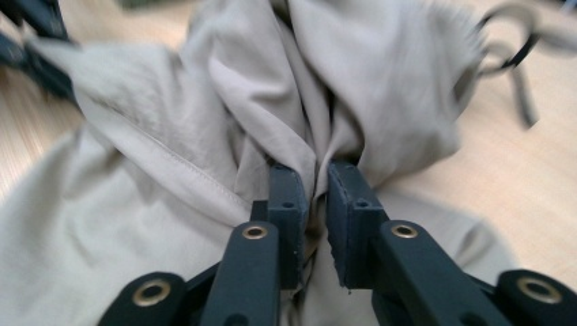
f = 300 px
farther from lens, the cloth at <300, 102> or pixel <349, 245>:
the cloth at <300, 102>
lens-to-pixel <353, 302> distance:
11 centimeters
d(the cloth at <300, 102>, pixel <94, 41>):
25 centimeters
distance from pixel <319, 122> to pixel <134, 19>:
28 centimeters
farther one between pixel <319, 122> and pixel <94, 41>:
pixel <94, 41>
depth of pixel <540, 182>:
19 centimeters
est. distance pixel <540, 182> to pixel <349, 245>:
19 centimeters
